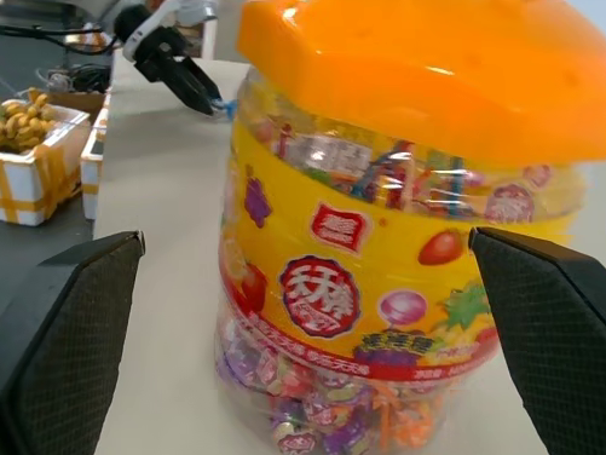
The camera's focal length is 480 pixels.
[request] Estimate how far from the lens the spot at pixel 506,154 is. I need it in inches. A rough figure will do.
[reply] 5 inches
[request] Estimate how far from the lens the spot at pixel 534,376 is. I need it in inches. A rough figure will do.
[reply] 3 inches
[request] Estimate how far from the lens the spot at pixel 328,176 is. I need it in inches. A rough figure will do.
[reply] 6 inches
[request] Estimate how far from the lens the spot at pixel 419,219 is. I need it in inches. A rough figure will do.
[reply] 6 inches
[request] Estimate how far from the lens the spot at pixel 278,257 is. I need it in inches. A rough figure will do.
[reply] 7 inches
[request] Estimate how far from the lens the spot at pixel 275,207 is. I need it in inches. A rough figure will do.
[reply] 6 inches
